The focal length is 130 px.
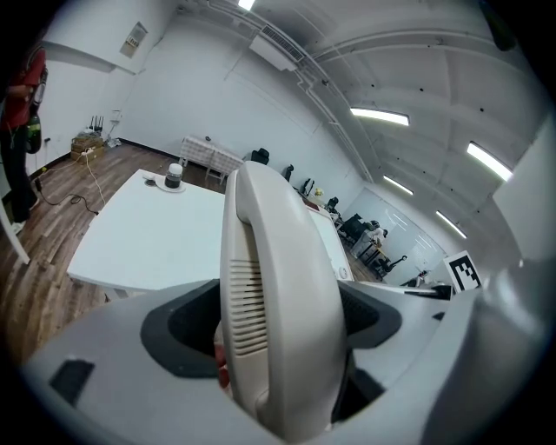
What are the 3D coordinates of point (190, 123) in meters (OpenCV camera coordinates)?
(-1.805, -1.992, 2.046)

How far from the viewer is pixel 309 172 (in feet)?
13.34

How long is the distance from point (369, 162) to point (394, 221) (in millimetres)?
2521

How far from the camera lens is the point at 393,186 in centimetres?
439.7

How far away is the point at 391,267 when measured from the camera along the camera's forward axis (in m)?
3.52

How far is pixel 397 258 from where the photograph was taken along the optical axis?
3705mm

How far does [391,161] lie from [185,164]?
21.671ft

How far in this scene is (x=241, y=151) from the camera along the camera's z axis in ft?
9.52

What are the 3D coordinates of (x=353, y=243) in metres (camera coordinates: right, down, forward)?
(3.031, 0.964, 4.824)

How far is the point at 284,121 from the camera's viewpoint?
111.31 inches

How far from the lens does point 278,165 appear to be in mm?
3515

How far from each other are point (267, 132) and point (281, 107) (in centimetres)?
71.9

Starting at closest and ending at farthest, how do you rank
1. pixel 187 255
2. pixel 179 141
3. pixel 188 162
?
pixel 187 255 → pixel 179 141 → pixel 188 162

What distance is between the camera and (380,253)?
390.5 centimetres

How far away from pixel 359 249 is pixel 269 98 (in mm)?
5068

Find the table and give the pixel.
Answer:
(148,234)

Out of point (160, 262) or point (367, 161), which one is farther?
point (367, 161)
